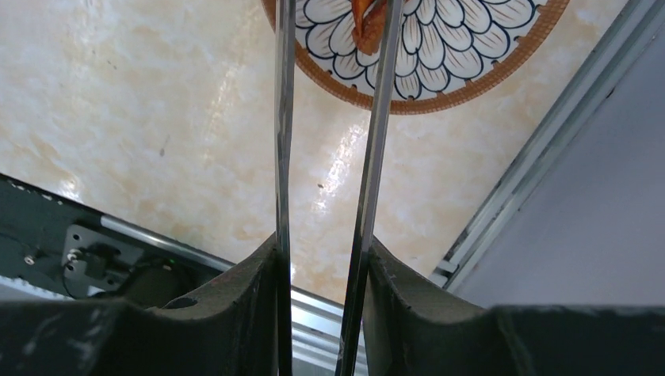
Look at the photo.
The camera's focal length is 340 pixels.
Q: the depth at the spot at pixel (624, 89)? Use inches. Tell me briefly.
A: 11.2 inches or so.
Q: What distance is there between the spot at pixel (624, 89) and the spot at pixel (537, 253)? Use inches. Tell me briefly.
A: About 6.2 inches.
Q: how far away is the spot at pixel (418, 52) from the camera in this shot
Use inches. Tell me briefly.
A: About 10.0 inches.
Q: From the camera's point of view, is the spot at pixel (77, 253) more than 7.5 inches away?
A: Yes.
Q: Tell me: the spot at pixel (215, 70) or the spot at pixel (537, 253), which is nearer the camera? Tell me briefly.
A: The spot at pixel (215, 70).
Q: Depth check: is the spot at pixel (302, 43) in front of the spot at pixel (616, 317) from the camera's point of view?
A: No.
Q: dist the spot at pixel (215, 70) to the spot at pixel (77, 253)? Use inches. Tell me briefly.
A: About 9.3 inches apart.
